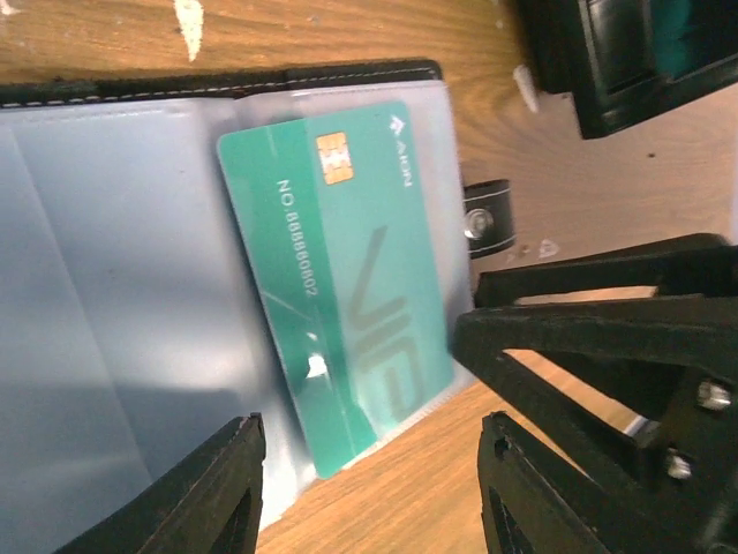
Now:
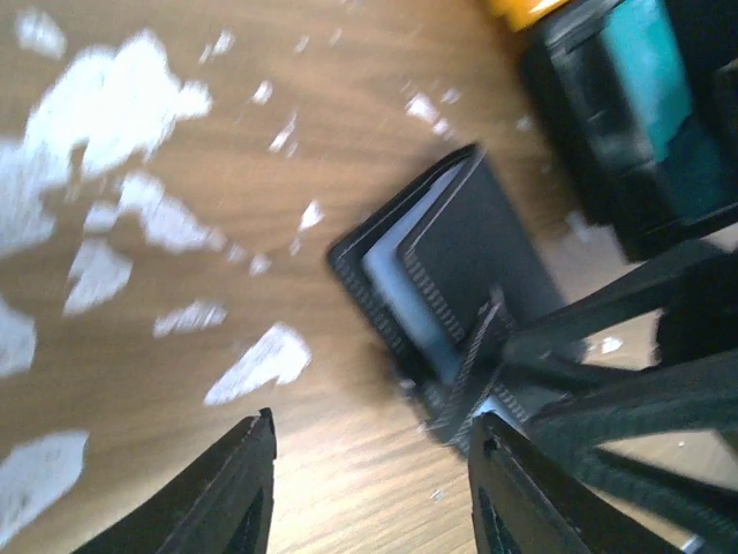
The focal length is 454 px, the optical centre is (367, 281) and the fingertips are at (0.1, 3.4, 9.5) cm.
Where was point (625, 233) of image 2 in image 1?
[585, 104]
